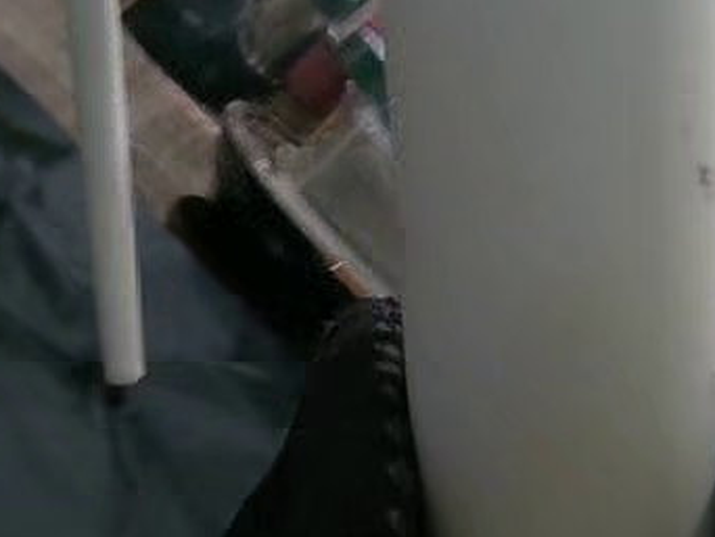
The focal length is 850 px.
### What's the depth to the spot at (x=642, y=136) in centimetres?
The z-distance from the camera to the spot at (x=642, y=136) is 5.7 cm.

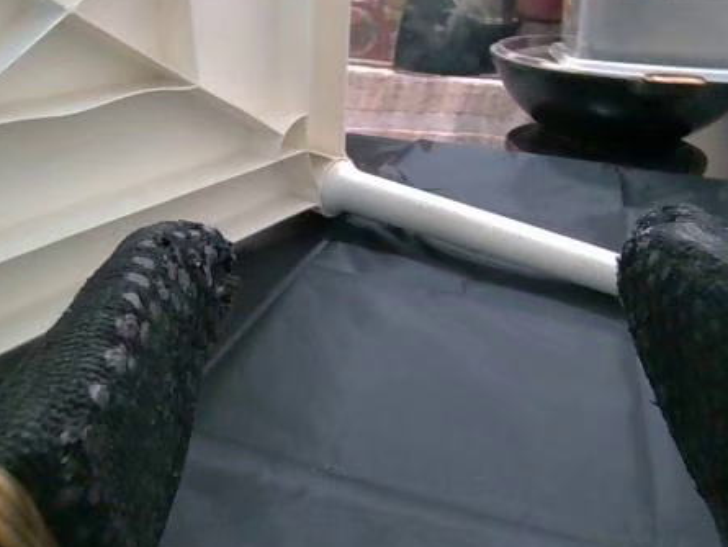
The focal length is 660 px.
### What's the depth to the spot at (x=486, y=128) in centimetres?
The z-distance from the camera to the spot at (x=486, y=128) is 123.0 cm.

